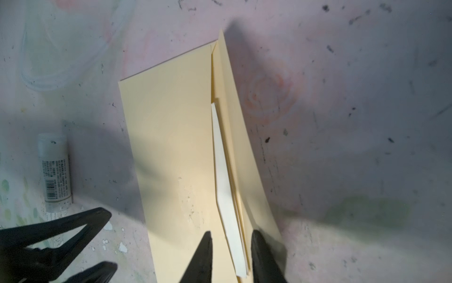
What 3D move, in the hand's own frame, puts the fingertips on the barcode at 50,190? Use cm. 23.0cm left; 5.0cm down; 10.2cm forward.
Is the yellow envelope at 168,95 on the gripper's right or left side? Left.
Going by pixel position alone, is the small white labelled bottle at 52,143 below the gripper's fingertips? No.
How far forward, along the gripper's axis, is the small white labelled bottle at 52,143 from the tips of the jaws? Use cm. 11.9cm.
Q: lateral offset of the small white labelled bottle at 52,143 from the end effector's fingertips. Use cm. 21.7cm left.
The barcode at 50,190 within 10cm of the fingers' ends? No.
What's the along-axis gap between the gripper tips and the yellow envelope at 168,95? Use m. 0.078m.
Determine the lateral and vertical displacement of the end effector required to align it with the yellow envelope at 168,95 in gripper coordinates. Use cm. 5.0cm left; 6.4cm up.
